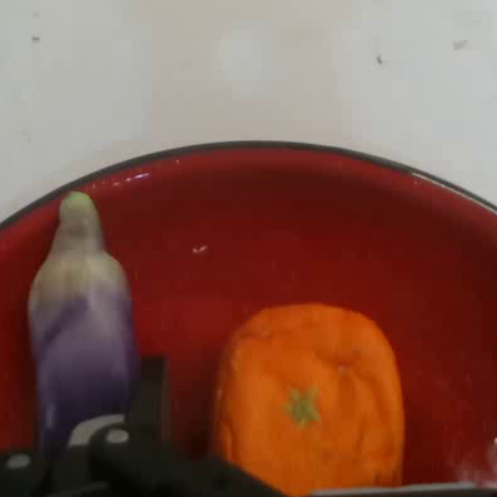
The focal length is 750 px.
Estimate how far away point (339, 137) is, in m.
0.273
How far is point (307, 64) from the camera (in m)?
0.285
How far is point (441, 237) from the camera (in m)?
0.229
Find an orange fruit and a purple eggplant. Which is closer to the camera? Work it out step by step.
Orange fruit: at (307, 394), depth: about 19.0 cm
Purple eggplant: at (81, 322), depth: about 21.3 cm
Comparison: 19.0 < 21.3
Answer: orange fruit
